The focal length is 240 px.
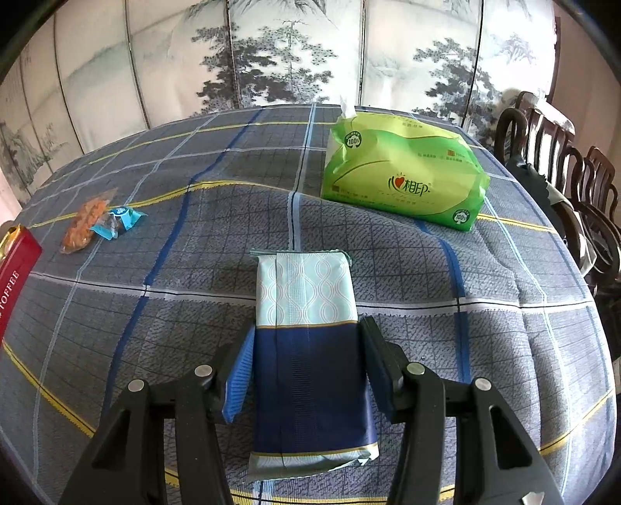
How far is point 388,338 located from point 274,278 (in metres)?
0.069

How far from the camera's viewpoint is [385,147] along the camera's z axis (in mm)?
156

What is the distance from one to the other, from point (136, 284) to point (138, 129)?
1.176m

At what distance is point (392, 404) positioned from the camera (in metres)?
0.063

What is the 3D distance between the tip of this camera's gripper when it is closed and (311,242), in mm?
54

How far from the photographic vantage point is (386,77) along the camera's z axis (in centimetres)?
70.7

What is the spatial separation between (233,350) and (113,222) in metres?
0.187

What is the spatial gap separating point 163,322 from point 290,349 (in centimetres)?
8.4

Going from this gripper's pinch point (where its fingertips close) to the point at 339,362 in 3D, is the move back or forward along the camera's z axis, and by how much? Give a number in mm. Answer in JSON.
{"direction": "back", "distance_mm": 30}

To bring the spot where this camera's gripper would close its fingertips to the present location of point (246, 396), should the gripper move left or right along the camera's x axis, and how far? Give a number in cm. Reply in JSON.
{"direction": "left", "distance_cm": 3.1}

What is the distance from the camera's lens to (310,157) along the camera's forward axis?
0.252 metres

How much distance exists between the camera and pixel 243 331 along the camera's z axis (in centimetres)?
10.3

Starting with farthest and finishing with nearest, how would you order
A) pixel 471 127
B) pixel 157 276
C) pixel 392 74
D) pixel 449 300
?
pixel 471 127 > pixel 392 74 > pixel 157 276 > pixel 449 300

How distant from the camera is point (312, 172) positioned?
0.231m

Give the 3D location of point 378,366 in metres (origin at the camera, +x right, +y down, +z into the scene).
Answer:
(0.026, 0.038, 0.081)

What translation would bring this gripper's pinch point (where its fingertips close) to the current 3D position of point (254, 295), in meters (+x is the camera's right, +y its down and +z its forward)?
(-0.033, -0.018, 0.007)

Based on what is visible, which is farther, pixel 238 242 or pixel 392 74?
pixel 392 74

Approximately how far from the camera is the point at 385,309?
12.8 centimetres

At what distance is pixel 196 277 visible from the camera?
14.6 centimetres

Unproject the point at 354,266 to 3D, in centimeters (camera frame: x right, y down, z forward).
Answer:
(2.7, 0.1, 14.1)

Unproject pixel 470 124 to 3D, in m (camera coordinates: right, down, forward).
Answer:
(0.749, -0.643, 0.776)

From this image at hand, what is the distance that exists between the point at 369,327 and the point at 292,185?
157 mm

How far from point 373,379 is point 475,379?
41mm

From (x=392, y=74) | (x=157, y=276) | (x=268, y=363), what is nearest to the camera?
(x=268, y=363)

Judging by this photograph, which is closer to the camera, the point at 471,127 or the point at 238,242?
the point at 238,242

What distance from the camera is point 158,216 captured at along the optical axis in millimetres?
191

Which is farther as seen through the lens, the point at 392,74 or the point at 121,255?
the point at 392,74
